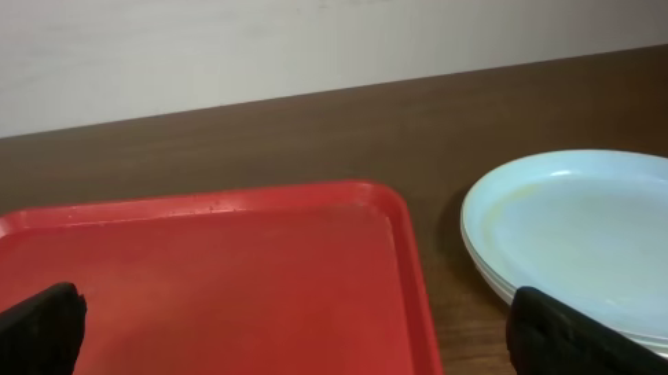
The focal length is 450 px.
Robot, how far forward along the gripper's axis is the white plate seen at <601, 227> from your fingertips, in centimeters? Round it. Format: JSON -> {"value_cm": 19}
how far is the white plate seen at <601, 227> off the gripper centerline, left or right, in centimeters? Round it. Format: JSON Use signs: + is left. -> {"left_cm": -22}
